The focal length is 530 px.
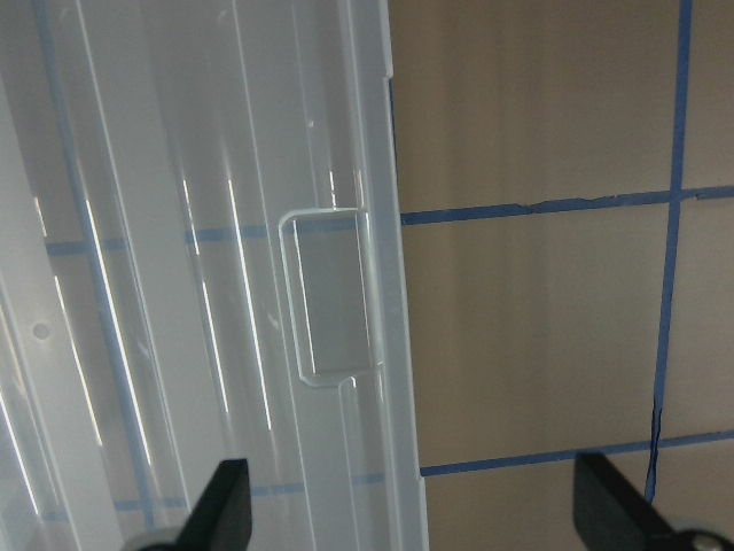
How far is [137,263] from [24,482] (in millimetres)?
225

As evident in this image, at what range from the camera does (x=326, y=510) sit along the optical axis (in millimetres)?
502

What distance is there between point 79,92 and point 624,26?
1.345ft

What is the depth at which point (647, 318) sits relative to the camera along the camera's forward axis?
18.71 inches

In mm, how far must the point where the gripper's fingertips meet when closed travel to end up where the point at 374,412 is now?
324

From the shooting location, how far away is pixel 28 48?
1.231 ft

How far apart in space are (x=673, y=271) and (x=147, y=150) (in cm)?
44.7

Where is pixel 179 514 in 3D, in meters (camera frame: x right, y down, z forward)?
(-0.174, 0.220, 0.489)

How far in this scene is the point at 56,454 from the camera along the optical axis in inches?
18.12

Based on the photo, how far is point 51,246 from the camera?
414 mm

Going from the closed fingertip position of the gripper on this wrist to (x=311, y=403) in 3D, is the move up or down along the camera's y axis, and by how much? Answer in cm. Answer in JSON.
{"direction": "down", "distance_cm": 5.5}

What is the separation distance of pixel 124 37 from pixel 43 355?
0.259 m

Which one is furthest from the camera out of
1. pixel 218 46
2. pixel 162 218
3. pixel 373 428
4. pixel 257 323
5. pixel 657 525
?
pixel 373 428

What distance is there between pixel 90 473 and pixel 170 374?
12.0 cm

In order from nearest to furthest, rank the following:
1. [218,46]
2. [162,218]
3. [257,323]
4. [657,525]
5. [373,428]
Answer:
[657,525] < [218,46] < [162,218] < [257,323] < [373,428]

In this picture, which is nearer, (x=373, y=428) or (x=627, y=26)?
(x=627, y=26)

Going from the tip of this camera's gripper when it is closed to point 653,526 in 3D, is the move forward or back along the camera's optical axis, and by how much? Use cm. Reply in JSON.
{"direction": "back", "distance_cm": 5.0}

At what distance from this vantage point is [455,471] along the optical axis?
502 mm

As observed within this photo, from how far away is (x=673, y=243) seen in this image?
45.8cm

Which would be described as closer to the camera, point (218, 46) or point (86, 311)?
point (218, 46)

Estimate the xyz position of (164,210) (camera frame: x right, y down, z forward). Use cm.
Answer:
(-15.9, -5.0, 41.4)

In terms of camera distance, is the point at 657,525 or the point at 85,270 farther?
the point at 85,270

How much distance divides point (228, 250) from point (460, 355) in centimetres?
21.7

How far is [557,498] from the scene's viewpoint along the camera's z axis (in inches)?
20.49

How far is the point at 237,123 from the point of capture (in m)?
0.402

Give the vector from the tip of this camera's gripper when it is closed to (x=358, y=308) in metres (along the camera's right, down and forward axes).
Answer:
(-0.021, -0.030, 0.289)

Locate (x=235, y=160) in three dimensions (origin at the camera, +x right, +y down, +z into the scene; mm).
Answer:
(-102, -88, 409)
